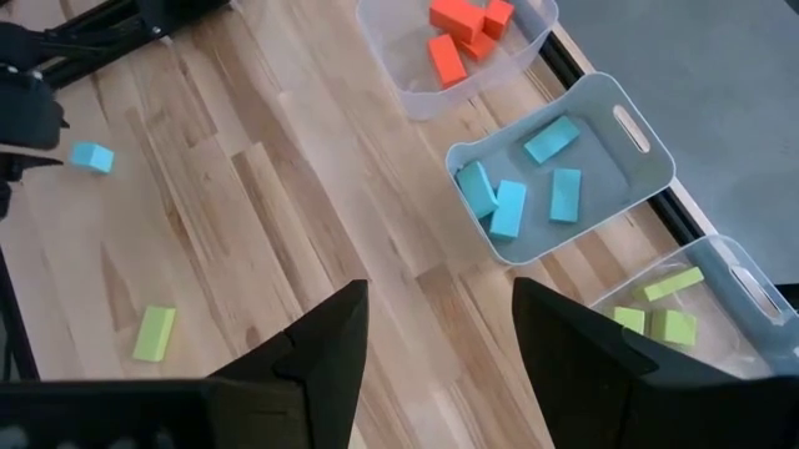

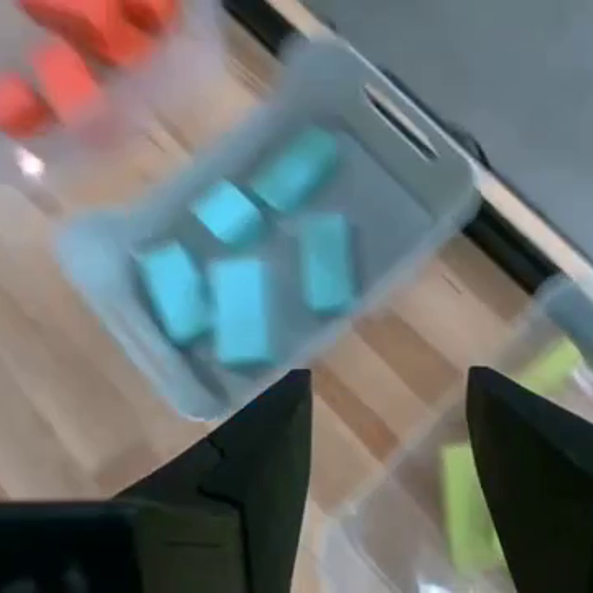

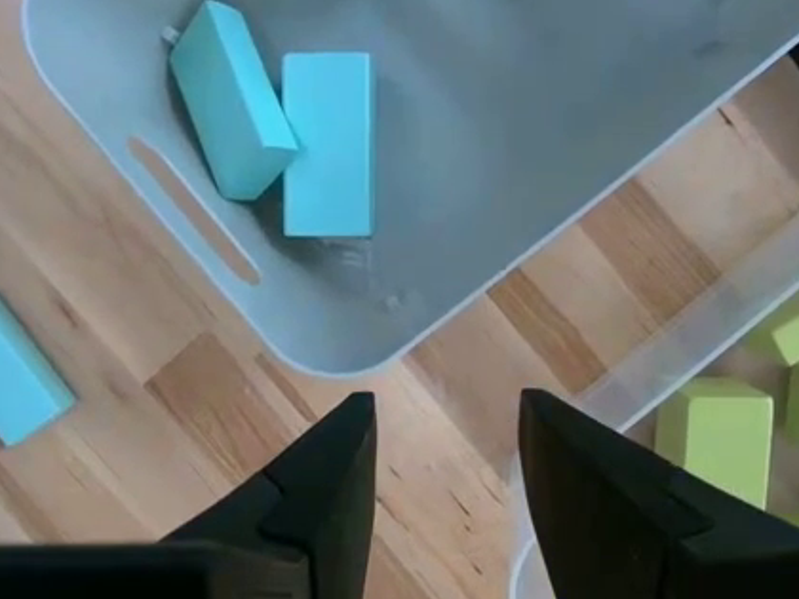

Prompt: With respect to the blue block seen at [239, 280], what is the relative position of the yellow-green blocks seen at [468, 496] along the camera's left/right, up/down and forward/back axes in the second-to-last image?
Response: Right 0.128 m, then down 0.116 m, then back 0.035 m

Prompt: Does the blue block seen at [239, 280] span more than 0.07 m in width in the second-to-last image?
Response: No

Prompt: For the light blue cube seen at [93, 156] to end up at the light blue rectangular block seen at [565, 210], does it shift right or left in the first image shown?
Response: Right

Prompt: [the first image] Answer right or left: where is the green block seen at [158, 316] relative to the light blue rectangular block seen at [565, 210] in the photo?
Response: Left

